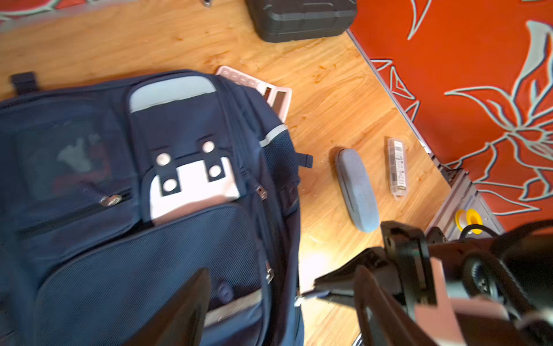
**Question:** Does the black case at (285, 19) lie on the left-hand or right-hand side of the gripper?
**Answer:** right

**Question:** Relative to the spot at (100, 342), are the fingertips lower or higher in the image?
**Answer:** higher

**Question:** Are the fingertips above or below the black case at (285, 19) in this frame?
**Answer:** below

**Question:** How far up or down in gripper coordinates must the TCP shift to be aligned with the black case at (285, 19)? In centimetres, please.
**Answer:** up by 15.7 centimetres

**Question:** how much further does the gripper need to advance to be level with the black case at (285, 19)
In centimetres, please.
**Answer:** approximately 39.6 centimetres

